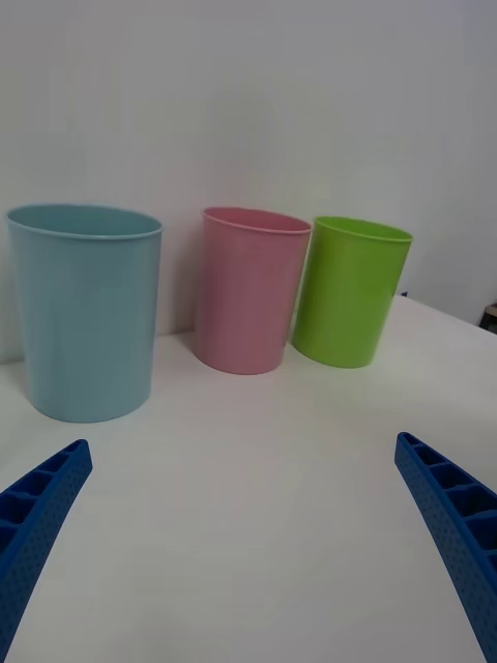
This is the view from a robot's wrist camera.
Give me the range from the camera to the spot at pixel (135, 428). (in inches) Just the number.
18.8

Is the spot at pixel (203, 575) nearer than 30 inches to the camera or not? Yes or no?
yes

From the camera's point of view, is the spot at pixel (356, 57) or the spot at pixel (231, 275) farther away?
spot at pixel (356, 57)

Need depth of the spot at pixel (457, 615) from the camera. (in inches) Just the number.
12.8

